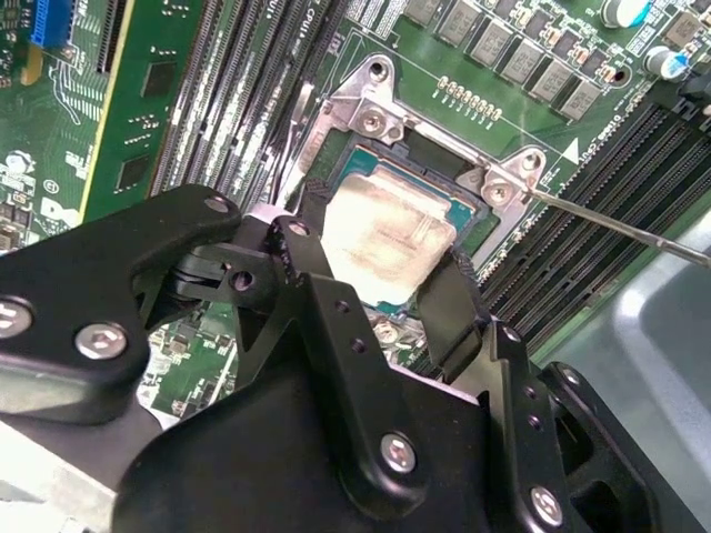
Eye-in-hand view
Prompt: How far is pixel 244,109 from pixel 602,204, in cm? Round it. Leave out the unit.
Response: 12

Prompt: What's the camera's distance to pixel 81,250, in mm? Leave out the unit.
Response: 70

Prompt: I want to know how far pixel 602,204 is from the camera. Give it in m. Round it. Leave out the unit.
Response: 0.15

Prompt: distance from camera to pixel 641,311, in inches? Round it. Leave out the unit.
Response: 6

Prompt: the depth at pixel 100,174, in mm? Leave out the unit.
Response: 116

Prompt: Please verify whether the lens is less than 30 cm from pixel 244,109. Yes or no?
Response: yes

